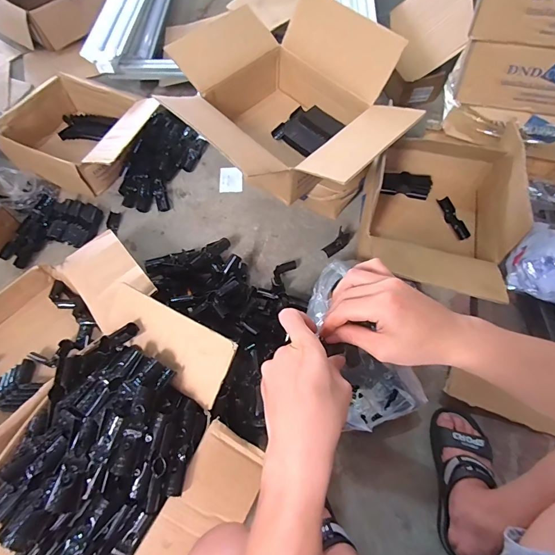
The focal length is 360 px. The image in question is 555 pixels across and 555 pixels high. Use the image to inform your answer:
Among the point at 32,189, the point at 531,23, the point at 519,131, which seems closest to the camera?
the point at 531,23

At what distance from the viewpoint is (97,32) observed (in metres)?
1.077

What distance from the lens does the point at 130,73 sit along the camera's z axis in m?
1.139

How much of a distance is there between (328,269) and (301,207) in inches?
11.02

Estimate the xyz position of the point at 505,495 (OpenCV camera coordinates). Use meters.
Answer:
(0.353, 0.339, 0.579)

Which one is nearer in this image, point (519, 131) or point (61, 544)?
point (61, 544)

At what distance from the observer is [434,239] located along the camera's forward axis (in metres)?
0.937

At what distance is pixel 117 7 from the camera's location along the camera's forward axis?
1144mm

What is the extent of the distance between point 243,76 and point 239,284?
0.525m

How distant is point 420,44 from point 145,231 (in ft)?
3.309

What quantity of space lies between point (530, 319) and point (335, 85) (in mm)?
718

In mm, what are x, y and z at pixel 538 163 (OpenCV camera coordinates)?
(618, -271, 887)

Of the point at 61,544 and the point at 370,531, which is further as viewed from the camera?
the point at 370,531

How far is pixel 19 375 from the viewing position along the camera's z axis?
29.44 inches

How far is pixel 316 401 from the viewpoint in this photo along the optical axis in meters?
0.317

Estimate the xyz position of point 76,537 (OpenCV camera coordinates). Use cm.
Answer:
(-29.3, 37.7, 51.7)

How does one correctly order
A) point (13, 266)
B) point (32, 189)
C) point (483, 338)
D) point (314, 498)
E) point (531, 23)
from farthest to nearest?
point (32, 189) → point (13, 266) → point (531, 23) → point (483, 338) → point (314, 498)

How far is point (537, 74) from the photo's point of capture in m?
0.722

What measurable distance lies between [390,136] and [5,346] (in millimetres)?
959

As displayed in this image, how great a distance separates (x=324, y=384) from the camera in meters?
0.324

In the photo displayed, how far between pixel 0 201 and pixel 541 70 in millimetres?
1345

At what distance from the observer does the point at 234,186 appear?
1069 mm

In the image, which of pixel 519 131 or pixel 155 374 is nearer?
pixel 155 374
